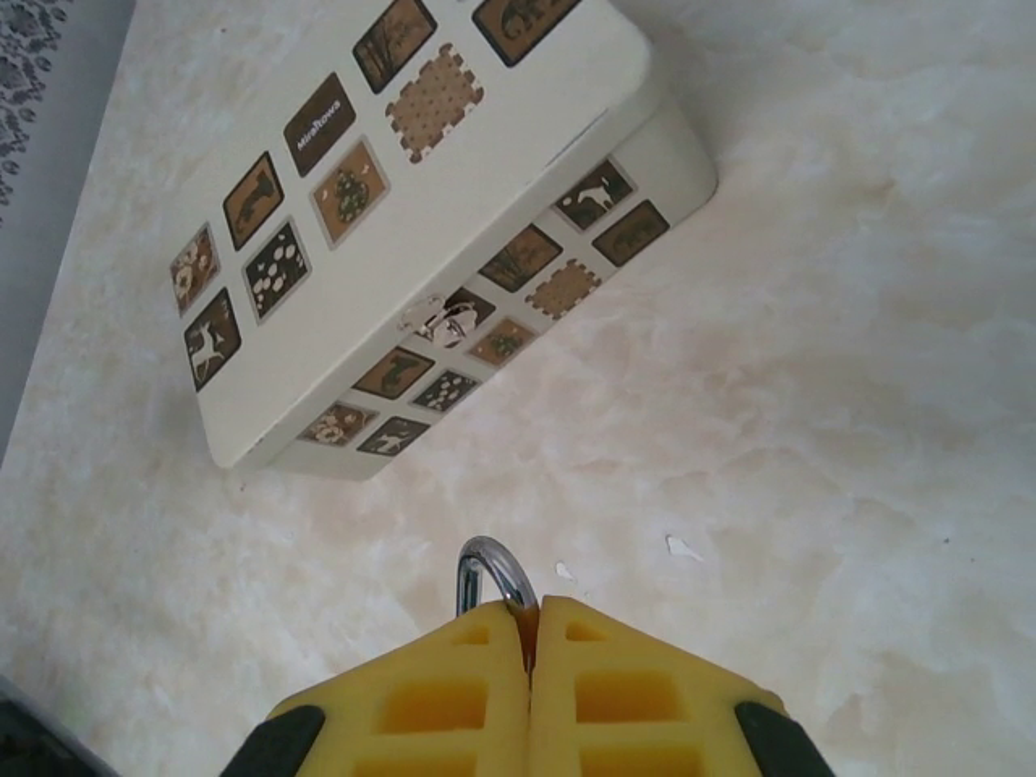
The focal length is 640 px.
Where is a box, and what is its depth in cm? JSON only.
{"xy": [450, 165], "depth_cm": 23.8}
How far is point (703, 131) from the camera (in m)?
0.280
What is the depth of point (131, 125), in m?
0.616
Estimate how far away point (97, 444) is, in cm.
51.4
